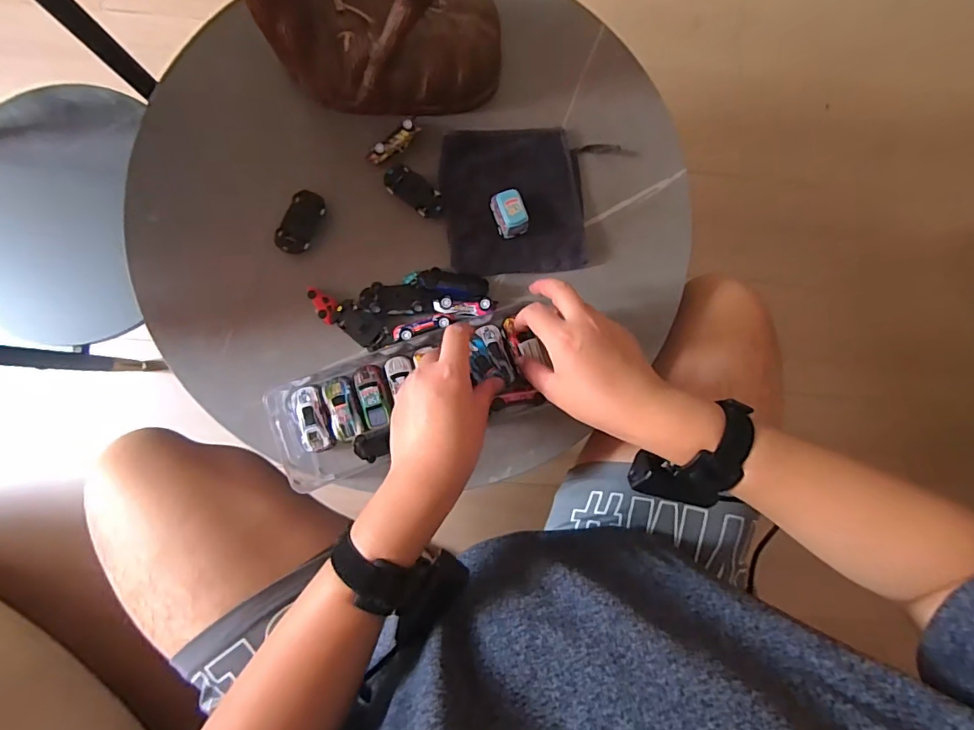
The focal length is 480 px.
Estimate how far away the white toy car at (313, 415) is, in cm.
46.7
